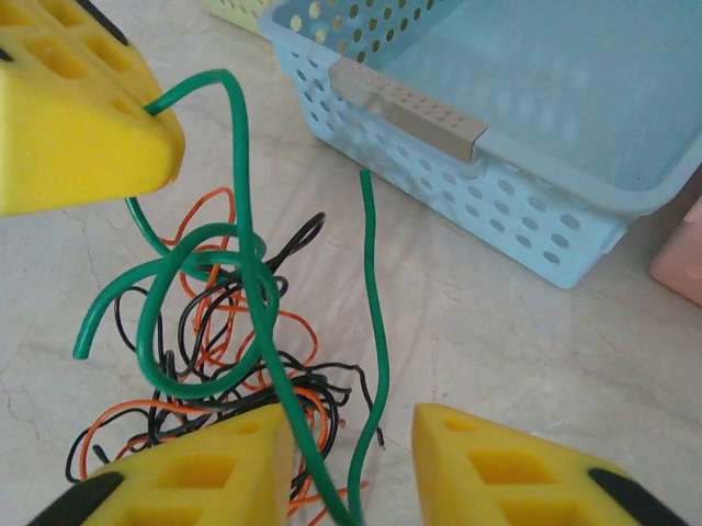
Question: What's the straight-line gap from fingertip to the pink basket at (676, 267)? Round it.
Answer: 18 cm

